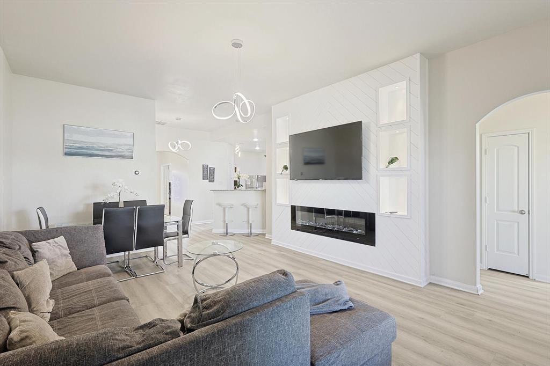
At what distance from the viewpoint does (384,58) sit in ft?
12.4

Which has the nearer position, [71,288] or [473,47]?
[71,288]

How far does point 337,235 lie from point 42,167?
16.7 feet

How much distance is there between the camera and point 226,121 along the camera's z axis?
7.62 metres

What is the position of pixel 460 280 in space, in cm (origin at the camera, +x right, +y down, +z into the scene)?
(237, 125, 346)

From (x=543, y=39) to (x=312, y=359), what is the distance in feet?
12.9

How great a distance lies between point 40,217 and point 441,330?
4.98 meters

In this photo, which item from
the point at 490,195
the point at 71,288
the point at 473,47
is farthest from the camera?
the point at 490,195

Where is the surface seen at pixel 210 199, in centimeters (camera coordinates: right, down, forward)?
(-225, 59, 939)

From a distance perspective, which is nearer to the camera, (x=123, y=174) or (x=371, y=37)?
(x=371, y=37)

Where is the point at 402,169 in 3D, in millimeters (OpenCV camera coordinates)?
(1792, -185, 3793)

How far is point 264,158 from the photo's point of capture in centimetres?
1298

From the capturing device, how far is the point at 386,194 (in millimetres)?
4145

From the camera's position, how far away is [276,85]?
4.82 m

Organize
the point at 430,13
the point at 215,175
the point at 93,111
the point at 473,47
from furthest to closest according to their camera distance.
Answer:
the point at 215,175, the point at 93,111, the point at 473,47, the point at 430,13

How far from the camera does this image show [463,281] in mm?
3426

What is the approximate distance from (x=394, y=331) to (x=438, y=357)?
0.72 meters

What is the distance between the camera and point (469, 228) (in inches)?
135

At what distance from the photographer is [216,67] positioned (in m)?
4.06

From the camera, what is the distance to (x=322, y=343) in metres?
1.44

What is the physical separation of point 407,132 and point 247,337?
11.7 ft

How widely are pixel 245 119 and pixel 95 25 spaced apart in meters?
4.24

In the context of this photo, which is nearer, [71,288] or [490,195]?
[71,288]
